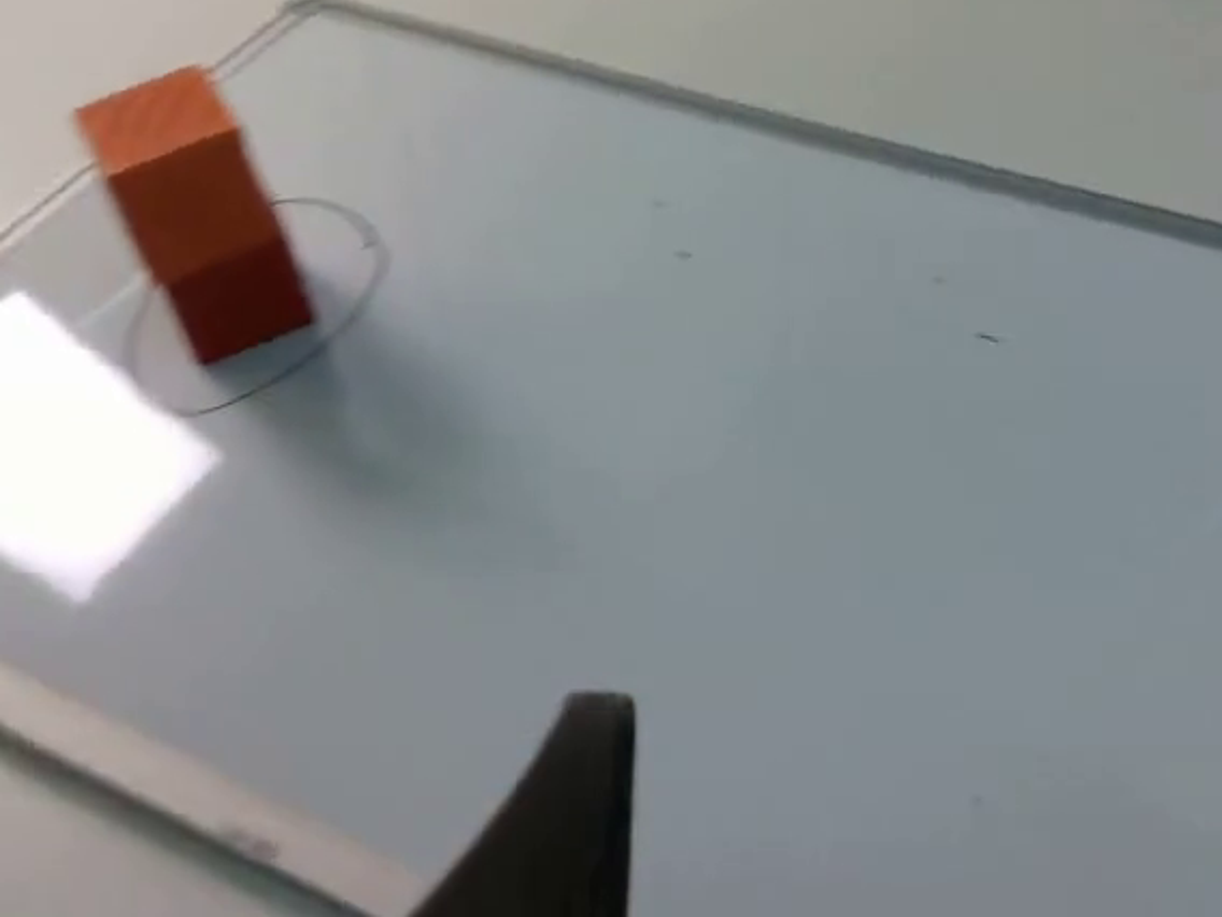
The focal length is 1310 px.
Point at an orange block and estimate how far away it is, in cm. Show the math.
Position in the image: (164, 140)
Endpoints: (140, 86), (257, 343)
Size in pixels = sqrt((257 - 140)^2 + (343 - 86)^2) = 282 px
Physical size ≈ 10.6 cm
Distance = focal length * physical size / size in pixels = 1310 * 10.6 / 282 = 49.2 cm
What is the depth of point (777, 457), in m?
0.490
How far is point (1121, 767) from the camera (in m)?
0.401
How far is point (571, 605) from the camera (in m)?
0.450
